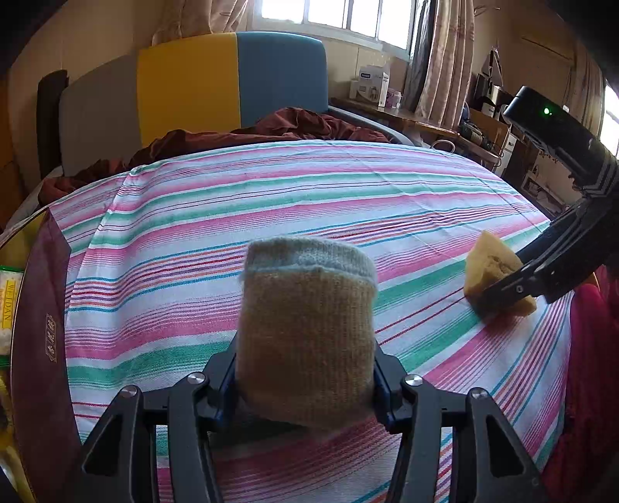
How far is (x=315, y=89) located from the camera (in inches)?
29.68

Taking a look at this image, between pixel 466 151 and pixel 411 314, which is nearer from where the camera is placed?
pixel 411 314

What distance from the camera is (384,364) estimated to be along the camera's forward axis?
0.089 m

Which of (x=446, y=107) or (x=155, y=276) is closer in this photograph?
(x=155, y=276)

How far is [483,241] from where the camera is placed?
0.164 m

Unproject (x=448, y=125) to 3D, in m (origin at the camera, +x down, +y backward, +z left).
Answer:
(-1.006, -1.201, -1.007)

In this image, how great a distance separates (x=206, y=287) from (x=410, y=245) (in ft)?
0.554

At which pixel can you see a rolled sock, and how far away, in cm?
(305,340), 8.0 cm

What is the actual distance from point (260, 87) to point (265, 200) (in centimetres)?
75.8

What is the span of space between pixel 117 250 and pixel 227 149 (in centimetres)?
24.8

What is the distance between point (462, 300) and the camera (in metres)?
0.154

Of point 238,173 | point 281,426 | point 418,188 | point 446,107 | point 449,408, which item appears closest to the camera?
point 449,408

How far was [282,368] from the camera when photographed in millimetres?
79

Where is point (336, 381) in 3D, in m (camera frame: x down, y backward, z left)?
(0.040, -0.078, -0.011)

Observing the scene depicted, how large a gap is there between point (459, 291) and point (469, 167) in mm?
526

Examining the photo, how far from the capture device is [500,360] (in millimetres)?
116

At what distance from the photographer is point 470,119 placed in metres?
1.365

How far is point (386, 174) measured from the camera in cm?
31.2
